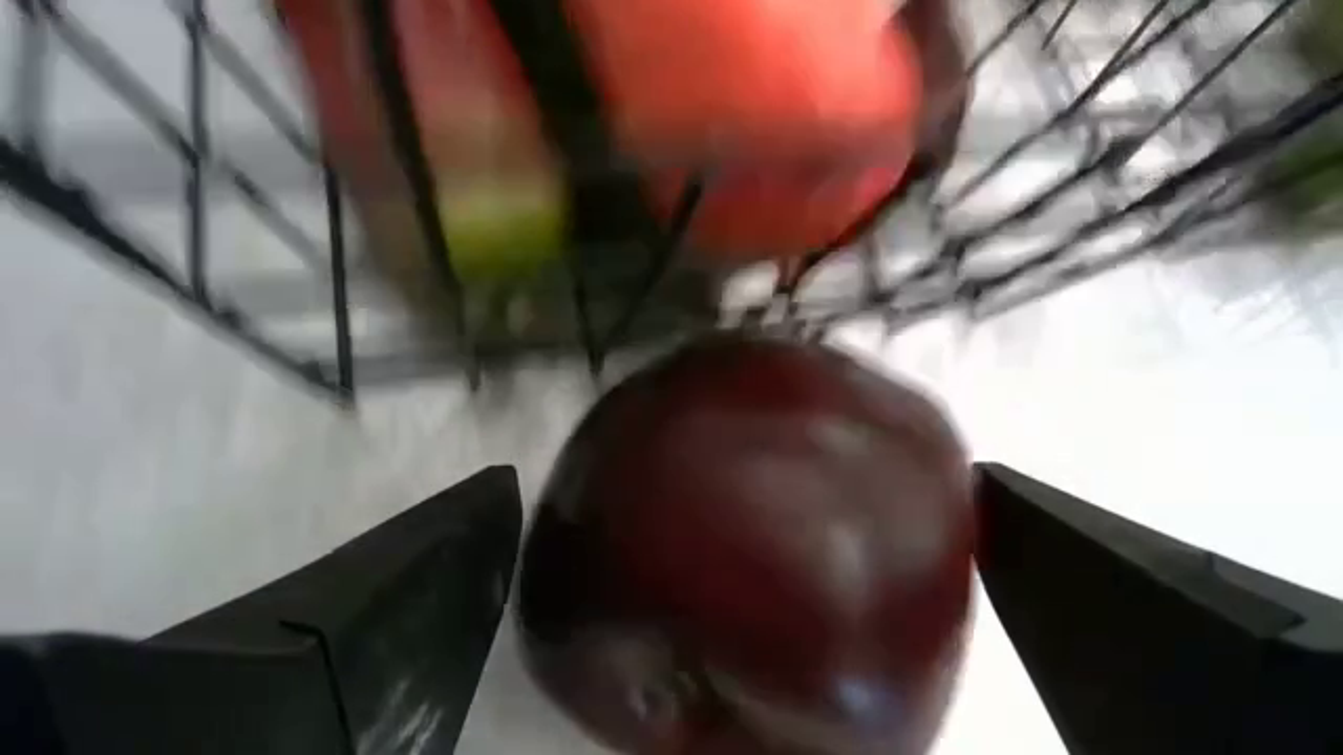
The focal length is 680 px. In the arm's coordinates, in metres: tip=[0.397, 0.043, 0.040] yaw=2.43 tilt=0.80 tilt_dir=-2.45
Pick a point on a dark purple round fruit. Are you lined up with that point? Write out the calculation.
Dark purple round fruit: pixel (758, 544)
Spot straight below the gripper: (740, 496)
Error right in the picture: about -0.003 m
Error up in the picture: about -0.012 m
Picture right, in the arm's axes = (cos(yaw), sin(yaw)) = (cos(2.43), sin(2.43)) = (-0.757, 0.653)
Picture up, in the arm's axes = (-sin(yaw), cos(yaw)) = (-0.653, -0.757)
Move = error right * picture right + error up * picture up = -0.003 * (-0.757, 0.653) + (-0.012) * (-0.653, -0.757) = (0.010, 0.007) m
Goal = tip + move = (0.397, 0.043) + (0.010, 0.007) = (0.407, 0.050) m
Length of the move = sqrt(0.010^2 + 0.007^2) = 0.012 m
Lined up (within 0.02 m)? 0.012 < 0.02, so yes
